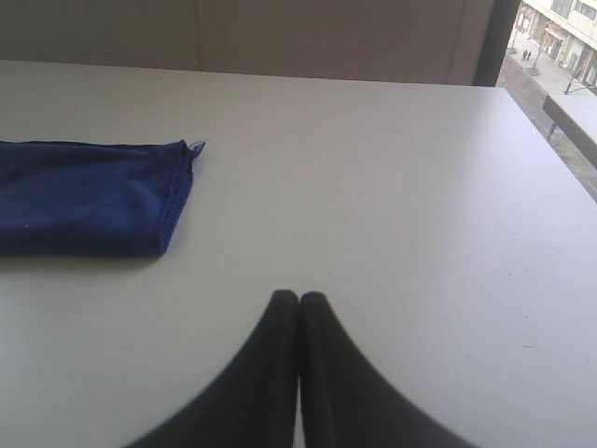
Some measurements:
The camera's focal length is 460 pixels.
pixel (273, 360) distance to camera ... 8.3 centimeters
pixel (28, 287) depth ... 33.8 centimeters
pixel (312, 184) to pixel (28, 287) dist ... 25.7 centimeters
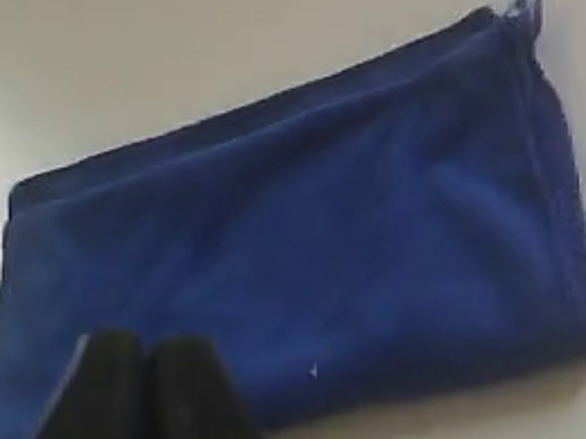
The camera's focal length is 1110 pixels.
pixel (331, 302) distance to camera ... 46.0 centimeters
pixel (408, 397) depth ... 43.5 centimeters
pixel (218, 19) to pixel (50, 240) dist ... 15.5 centimeters
